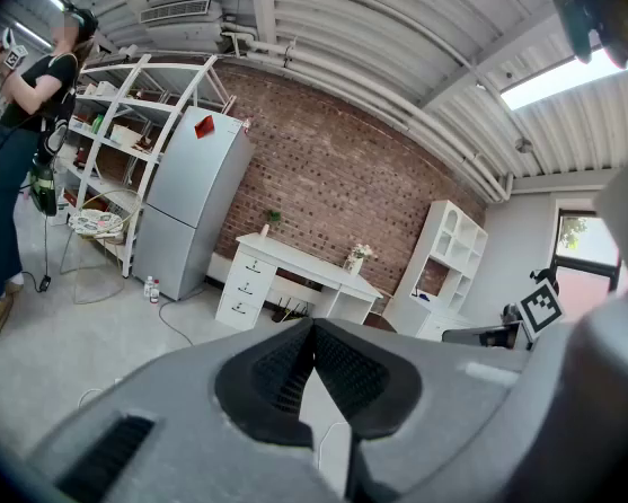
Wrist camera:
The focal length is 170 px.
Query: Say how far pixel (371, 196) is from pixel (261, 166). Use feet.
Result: About 4.2 ft, straight-line.
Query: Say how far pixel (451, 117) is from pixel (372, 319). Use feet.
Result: About 8.7 ft, straight-line.
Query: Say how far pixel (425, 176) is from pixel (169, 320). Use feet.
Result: About 10.2 ft, straight-line.
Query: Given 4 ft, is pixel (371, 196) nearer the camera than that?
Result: No.
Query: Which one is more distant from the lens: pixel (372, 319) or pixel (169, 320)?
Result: The farther one is pixel (372, 319).
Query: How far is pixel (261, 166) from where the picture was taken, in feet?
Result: The depth is 5.4 ft.
